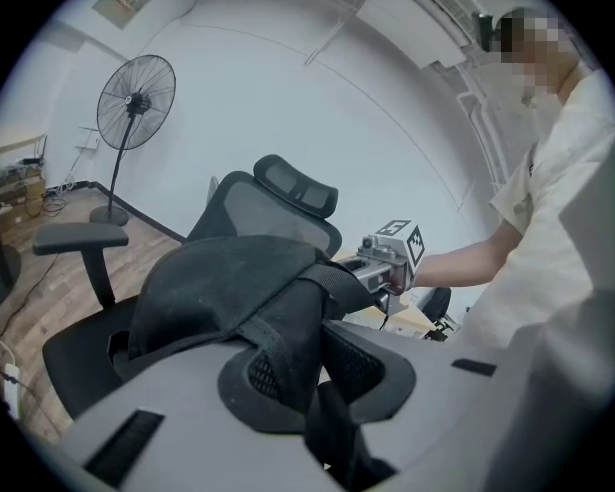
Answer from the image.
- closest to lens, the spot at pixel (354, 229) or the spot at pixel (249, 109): The spot at pixel (249, 109).
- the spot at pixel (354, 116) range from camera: 1071 millimeters.
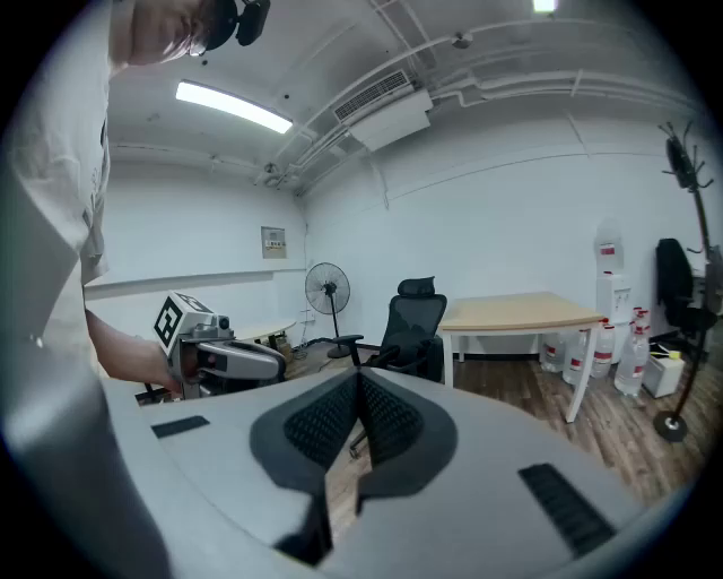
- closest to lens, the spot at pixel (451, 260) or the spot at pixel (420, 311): The spot at pixel (420, 311).
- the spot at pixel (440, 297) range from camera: 1145 millimeters.
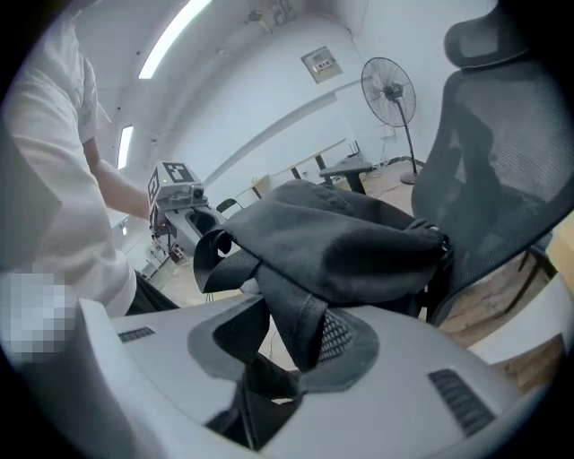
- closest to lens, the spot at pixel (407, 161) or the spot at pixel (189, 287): The spot at pixel (407, 161).
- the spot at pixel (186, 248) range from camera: 159 millimeters.
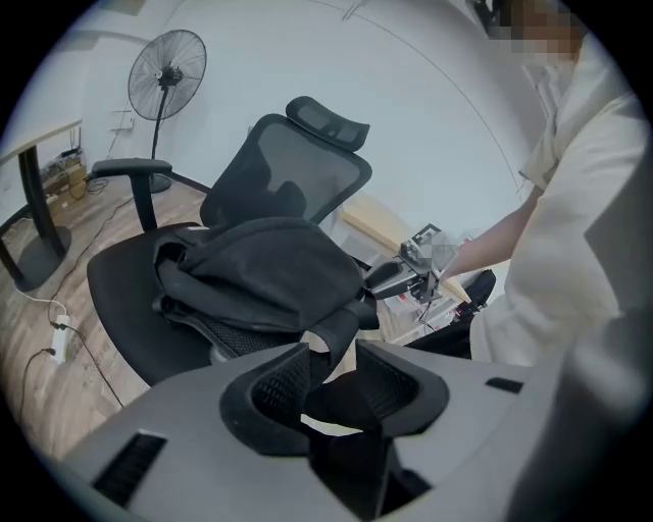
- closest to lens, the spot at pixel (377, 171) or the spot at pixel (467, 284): The spot at pixel (377, 171).
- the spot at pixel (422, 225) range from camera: 1521 millimeters.
